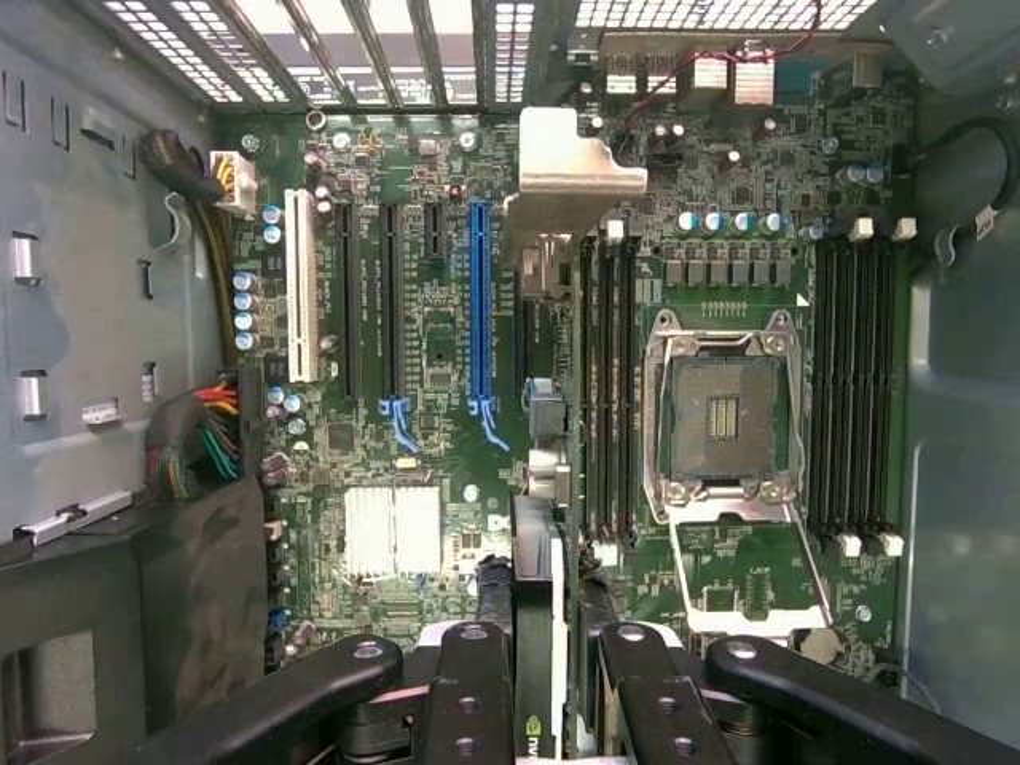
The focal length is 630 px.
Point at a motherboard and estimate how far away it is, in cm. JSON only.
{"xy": [405, 354], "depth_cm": 29.5}
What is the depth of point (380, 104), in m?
0.280
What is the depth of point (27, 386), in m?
0.174
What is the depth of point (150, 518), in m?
0.202
